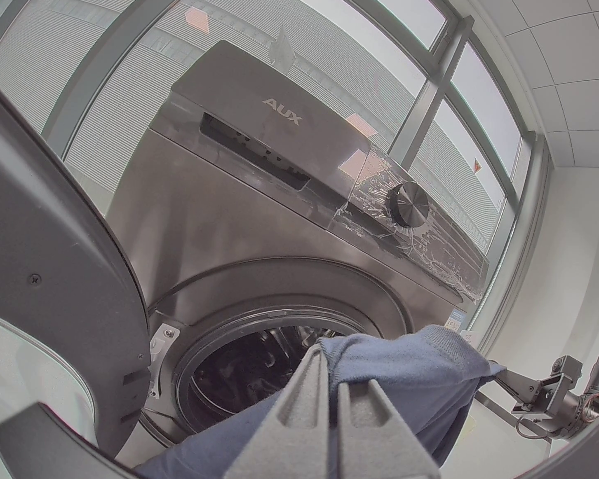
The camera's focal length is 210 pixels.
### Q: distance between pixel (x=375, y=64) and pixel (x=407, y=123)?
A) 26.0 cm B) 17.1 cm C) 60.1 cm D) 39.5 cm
D

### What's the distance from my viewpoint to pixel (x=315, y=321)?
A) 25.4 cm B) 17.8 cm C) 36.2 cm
A

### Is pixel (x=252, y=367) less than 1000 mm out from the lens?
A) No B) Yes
B

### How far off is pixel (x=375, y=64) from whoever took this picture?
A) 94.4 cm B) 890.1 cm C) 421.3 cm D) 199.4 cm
A

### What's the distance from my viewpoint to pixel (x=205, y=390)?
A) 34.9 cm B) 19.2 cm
A

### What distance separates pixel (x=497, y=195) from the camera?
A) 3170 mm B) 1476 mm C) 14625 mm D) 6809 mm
B

